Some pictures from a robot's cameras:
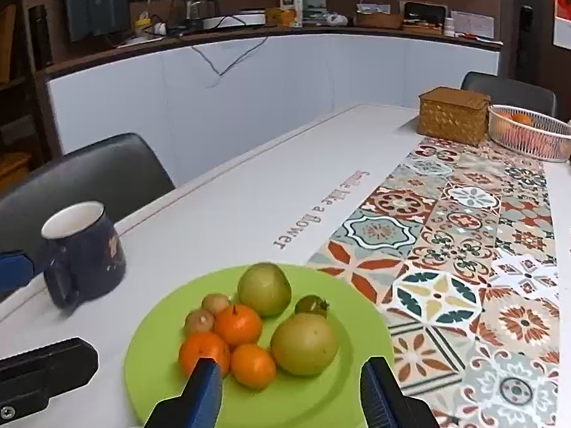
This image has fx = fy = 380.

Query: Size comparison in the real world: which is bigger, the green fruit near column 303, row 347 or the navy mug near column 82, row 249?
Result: the navy mug
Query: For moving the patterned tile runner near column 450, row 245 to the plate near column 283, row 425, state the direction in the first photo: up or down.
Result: down
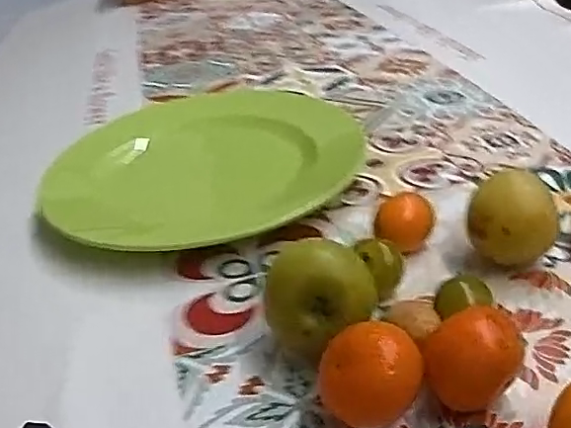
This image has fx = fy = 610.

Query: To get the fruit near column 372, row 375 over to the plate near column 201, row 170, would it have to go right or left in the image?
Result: left
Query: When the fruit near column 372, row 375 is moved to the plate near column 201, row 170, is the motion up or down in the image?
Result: up
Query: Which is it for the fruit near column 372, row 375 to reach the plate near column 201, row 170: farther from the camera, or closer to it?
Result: farther
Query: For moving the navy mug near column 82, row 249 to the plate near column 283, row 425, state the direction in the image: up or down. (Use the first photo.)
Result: down
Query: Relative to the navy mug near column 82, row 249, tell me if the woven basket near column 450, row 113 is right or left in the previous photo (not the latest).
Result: right
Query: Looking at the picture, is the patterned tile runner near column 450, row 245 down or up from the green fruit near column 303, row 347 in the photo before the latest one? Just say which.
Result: up
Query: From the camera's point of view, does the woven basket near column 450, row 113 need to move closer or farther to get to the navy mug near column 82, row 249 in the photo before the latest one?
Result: closer
